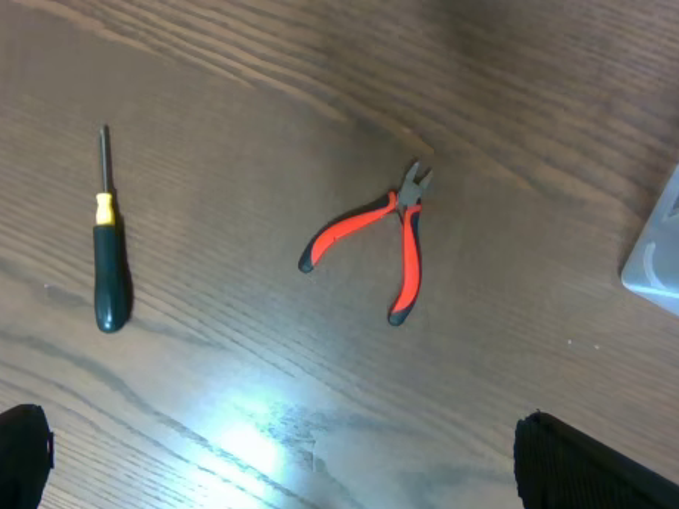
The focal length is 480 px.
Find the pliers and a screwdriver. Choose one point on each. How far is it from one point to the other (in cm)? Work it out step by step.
Pliers: at (400, 201), depth ≈ 32.8 cm
Screwdriver: at (111, 272), depth ≈ 33.8 cm
Difference in the image plane ≈ 20.7 cm
Depth difference = 33.8 - 32.8 = 1.0 cm
Total distance = √(difference in the image plane² + depth difference²) = √(20.7² + 1.0²) = 20.7 cm
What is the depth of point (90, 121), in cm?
36.0
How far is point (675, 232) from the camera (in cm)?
27.1
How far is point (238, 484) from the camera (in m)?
0.340
